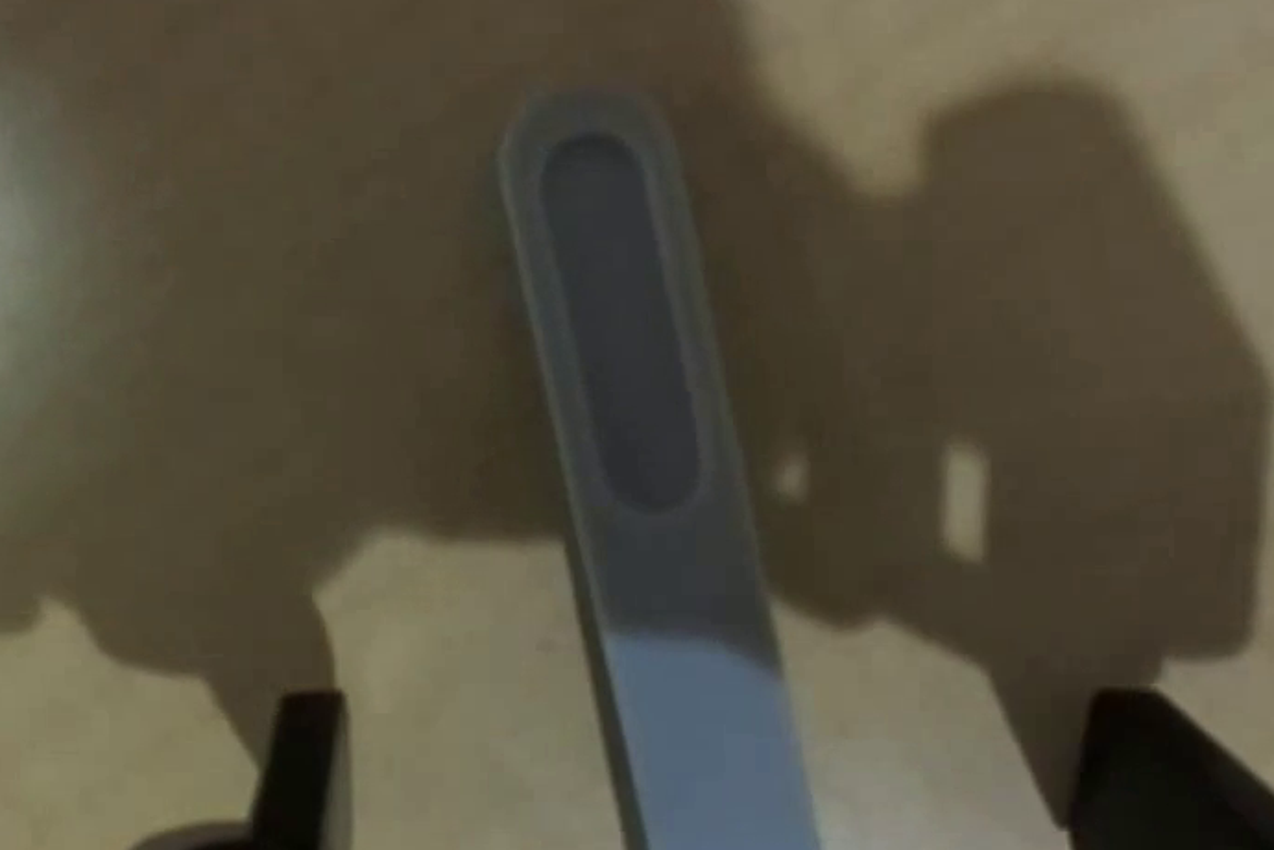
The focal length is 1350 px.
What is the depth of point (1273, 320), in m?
0.155
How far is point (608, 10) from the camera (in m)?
0.150
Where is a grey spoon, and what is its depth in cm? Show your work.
Pixel: (689, 682)
Opposite edges: (577, 595), (757, 554)
Size in the image = √((757 − 577)² + (595 − 554)²) = 185 px
True size ≈ 2.1 cm
Depth = focal length × true size / size in the image = 1350 × 2.1 / 185 = 15.3 cm
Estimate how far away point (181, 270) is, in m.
0.157
